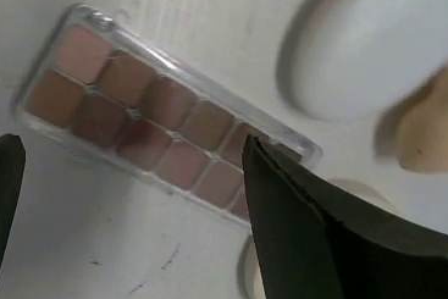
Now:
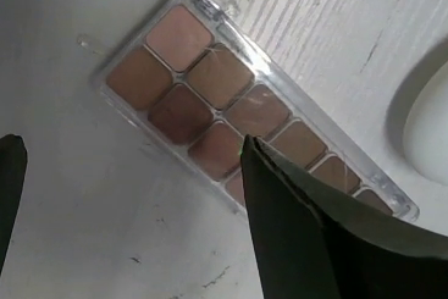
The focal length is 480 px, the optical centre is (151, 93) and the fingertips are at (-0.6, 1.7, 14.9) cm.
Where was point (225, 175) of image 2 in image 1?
[154, 163]
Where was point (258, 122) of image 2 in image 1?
[171, 111]
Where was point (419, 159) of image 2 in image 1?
[311, 106]
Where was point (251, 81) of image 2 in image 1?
[155, 76]
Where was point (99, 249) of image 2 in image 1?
[59, 263]
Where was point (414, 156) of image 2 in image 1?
[307, 105]
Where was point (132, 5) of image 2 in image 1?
[31, 35]
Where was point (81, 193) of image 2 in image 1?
[28, 217]
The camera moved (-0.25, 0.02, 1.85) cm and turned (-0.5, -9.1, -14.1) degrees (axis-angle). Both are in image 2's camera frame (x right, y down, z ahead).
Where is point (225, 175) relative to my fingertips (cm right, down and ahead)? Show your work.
In image 1: (154, 163)
Lens distortion: small
With the camera's turn undone = (154, 163) rotated by (0.5, 9.1, 14.1) degrees = (213, 168)
Parallax in x = 213 - 225 = -12 px
Pixels from centre = 213 - 151 = 62 px
Depth = (focal length * move right - pixels from centre * move ahead) / parallax = (480 * (-0.25) - 62 * 1.85) / (-12) = (-120 - 114.7) / (-12) = -234.7 / (-12) = 19.6 cm
Right of the camera = (x - centre x) * depth / focal length = (225 - 151) * 19.6 / 480 = 3.0 cm
Down from the camera = (y - centre y) * depth / focal length = (175 - 93) * 19.6 / 480 = 3.3 cm
Offset = (right, down, depth) - fingertips = (3.0, 3.3, 19.6) - (-0.6, 1.7, 14.9) = (3.6, 1.6, 4.7) cm
Between the fingers? no
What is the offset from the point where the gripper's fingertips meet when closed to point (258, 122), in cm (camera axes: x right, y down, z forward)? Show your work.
In image 1: (171, 111)
Lens distortion: small
With the camera's turn undone = (171, 111) rotated by (0.5, 9.1, 14.1) degrees = (243, 121)
Parallax in x = 243 - 258 = -15 px
Pixels from centre = 243 - 151 = 92 px
Depth = (focal length * move right - pixels from centre * move ahead) / parallax = (480 * (-0.25) - 92 * 1.85) / (-15) = (-120 - 170.2) / (-15) = -290.2 / (-15) = 19.3 cm
Right of the camera = (x - centre x) * depth / focal length = (258 - 151) * 19.3 / 480 = 4.3 cm
Down from the camera = (y - centre y) * depth / focal length = (122 - 93) * 19.3 / 480 = 1.2 cm
Offset = (right, down, depth) - fingertips = (4.3, 1.2, 19.3) - (-0.6, 1.7, 14.9) = (4.9, -0.5, 4.4) cm
Between the fingers? no
